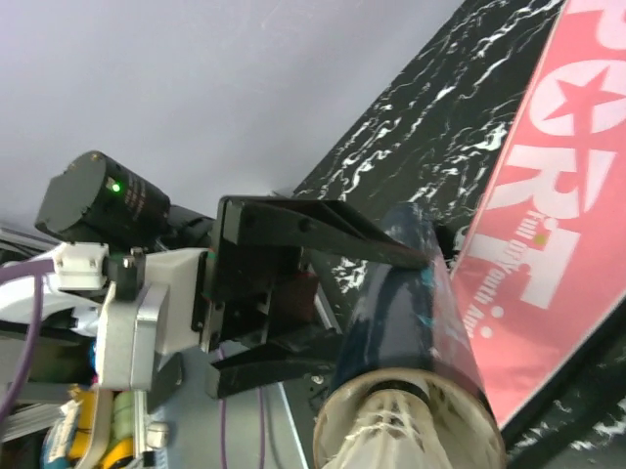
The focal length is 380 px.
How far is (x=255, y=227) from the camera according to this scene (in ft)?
0.555

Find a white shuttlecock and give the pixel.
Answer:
[415, 432]

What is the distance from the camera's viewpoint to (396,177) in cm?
47.1

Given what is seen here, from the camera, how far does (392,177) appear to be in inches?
18.70
